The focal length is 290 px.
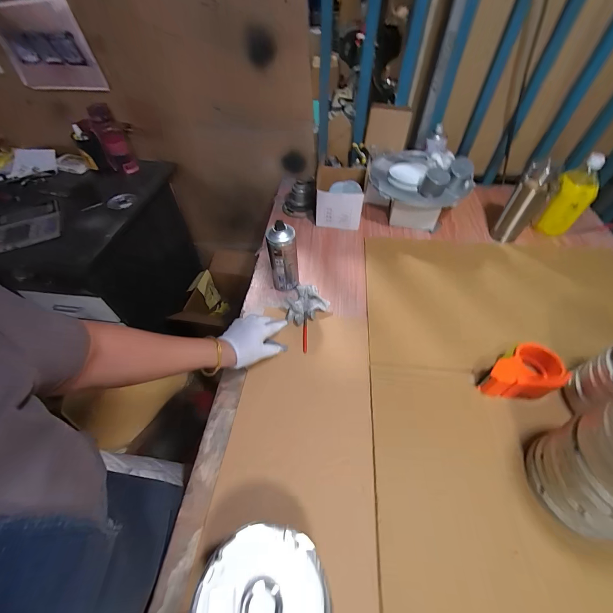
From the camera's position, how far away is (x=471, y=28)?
666mm

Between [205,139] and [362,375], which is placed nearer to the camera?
[362,375]

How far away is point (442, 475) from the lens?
457 mm

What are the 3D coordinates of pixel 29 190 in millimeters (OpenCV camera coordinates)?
(-874, -365, 906)

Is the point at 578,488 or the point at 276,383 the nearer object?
the point at 578,488

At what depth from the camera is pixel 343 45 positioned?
1071mm

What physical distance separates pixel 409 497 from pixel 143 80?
1.18m

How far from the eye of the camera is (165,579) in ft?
1.27

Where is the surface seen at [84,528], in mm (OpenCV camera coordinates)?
(-148, 149, 192)

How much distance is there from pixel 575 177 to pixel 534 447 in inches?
27.47

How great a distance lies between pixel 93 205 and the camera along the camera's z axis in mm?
882

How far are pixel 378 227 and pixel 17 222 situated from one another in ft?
3.27

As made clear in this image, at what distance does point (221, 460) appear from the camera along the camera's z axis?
48.0cm

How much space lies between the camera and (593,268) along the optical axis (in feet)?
2.33

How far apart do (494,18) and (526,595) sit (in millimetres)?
1097

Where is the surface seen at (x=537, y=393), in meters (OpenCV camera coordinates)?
(0.403, 0.152, 0.501)

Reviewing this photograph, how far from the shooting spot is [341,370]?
1.872 ft

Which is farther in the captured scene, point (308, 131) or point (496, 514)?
point (308, 131)

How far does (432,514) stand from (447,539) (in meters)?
0.03

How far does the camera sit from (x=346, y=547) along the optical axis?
407 millimetres

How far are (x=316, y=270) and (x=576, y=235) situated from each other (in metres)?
0.71

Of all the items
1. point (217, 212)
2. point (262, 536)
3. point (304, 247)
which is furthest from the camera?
point (217, 212)

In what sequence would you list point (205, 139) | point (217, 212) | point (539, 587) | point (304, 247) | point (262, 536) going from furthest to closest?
point (217, 212)
point (205, 139)
point (304, 247)
point (539, 587)
point (262, 536)
